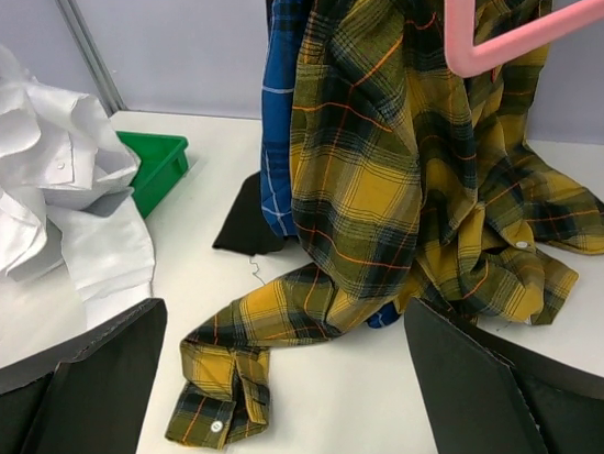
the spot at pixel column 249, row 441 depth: 44.7 cm
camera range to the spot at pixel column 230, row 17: 84.6 cm
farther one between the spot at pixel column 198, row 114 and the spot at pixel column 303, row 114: The spot at pixel column 198, row 114
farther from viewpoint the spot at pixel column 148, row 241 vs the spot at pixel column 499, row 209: The spot at pixel column 148, row 241
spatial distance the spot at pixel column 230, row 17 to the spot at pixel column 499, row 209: 62.7 cm
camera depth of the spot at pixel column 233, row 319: 52.3 cm
